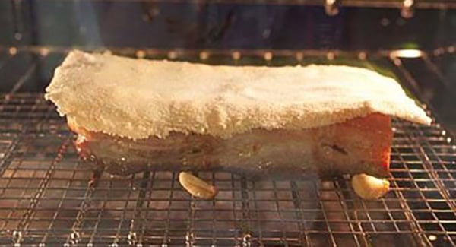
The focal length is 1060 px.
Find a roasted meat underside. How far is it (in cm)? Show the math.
Location: (250, 150)
Edge pixels: (81, 155), (389, 148)
Apparent span = √((389 − 81)² + (155 − 148)²) = 308 px
Physical span ≈ 19.4 cm
Depth = focal length × physical span / apparent span = 1060 × 19.4 / 308 = 66.8 cm
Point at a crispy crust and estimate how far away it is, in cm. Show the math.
Location: (216, 96)
Edge pixels: (45, 96), (429, 118)
Apparent span = √((429 − 45)² + (118 − 96)²) = 385 px
Physical span ≈ 24.1 cm
Depth = focal length × physical span / apparent span = 1060 × 24.1 / 385 = 66.4 cm
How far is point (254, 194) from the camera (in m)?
0.652
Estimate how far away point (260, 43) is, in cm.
82.9
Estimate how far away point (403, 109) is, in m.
0.651
